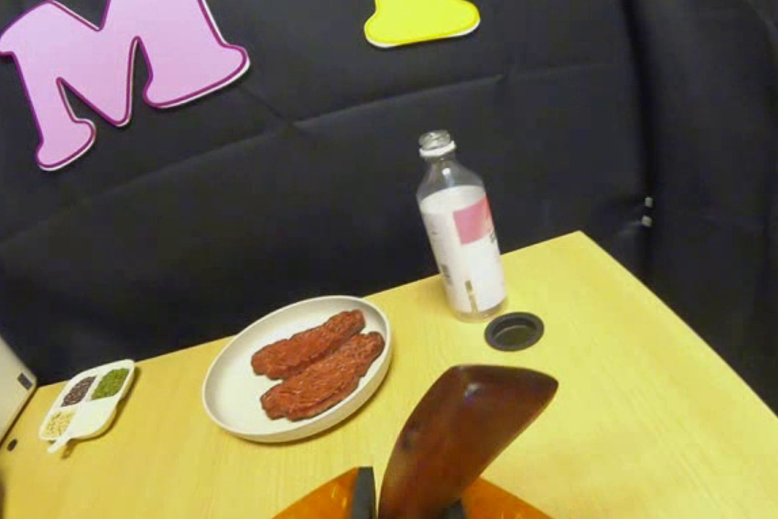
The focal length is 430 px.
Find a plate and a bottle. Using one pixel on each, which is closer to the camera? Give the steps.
Plate: pixel (236, 386), depth ≈ 43.0 cm
Bottle: pixel (453, 190), depth ≈ 36.8 cm
Depths: 36.8 < 43.0
Closer to the camera: bottle
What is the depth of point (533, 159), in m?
0.631
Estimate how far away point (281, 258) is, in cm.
61.8
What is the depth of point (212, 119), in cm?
51.1
